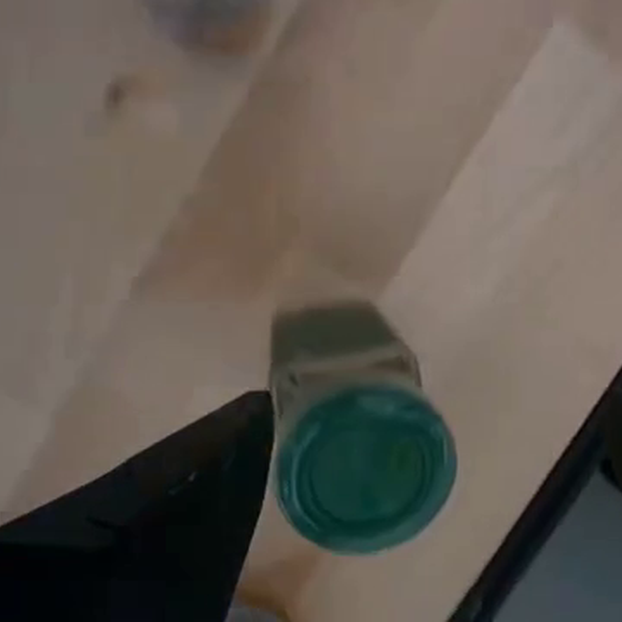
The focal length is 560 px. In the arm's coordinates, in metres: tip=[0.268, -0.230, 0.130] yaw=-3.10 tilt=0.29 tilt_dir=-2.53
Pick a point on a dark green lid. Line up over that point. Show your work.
Dark green lid: at (365, 463)
Going straight down, the gripper lands at: (338, 302)
Offset right in the image ≈ -0.010 m (measured parallel to the ground, though from here the point appears right of the landing spot)
Offset up in the image ≈ -0.022 m
Image right, in the arm's axes = (cos(yaw), sin(yaw)) = (cos(-3.10), sin(-3.10)) = (-0.999, -0.042)
Image up, in the arm's axes = (-sin(yaw), cos(yaw)) = (0.042, -0.999)
Move = offset right × image right + offset up × image up = -0.010 × (-0.999, -0.042) + (-0.022) × (0.042, -0.999) = (0.009, 0.022) m
New position = tip + move = (0.268, -0.230) + (0.009, 0.022) = (0.277, -0.208) m
Distance to move = √(0.009² + 0.022²) = 0.024 m
Already lined up (within 0.02 m)? 0.024 ≥ 0.02, so no
